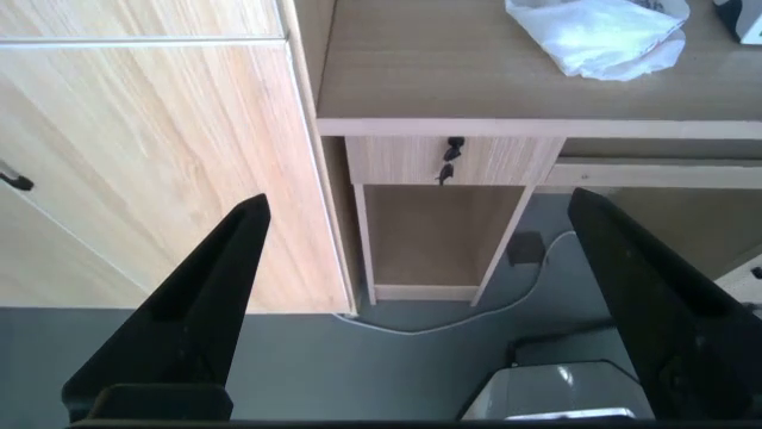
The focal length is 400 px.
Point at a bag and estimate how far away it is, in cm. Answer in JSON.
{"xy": [603, 35], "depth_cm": 47.0}
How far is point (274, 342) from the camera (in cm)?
107.0
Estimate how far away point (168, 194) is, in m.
0.595
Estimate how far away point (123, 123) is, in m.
0.473
